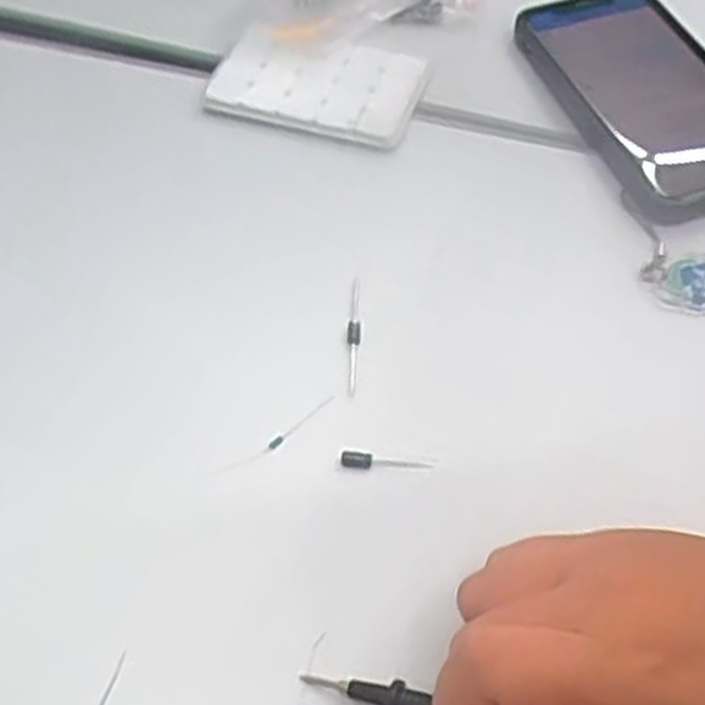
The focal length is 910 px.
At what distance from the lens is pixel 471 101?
0.437m

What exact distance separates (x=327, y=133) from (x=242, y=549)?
0.201 meters

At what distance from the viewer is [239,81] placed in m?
0.437

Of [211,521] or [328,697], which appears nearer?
[328,697]

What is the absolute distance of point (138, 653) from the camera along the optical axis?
0.978 ft

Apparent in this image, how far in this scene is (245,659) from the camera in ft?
0.960

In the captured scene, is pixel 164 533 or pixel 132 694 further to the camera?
pixel 164 533

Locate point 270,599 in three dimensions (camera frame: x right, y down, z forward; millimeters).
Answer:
(-27, 82, 303)

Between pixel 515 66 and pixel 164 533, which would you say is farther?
pixel 515 66

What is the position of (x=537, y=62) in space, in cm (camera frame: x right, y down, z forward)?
(9.1, -14.2, 44.7)

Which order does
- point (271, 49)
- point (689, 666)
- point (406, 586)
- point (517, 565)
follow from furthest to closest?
1. point (271, 49)
2. point (406, 586)
3. point (517, 565)
4. point (689, 666)

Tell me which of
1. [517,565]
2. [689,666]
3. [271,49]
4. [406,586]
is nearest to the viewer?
[689,666]

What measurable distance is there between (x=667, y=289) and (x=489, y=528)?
0.127 meters

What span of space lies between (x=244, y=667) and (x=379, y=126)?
246mm

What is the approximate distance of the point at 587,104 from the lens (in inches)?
16.55

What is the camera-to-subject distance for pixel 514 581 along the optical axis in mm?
269

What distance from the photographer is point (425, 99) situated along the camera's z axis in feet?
1.421

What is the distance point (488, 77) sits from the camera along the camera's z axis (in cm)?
44.6

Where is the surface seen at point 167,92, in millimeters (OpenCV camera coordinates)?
(-90, -126, 447)

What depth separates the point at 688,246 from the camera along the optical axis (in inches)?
14.78

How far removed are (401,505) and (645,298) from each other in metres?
0.138

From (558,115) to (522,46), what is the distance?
0.048 metres

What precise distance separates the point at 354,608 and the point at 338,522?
0.031 metres
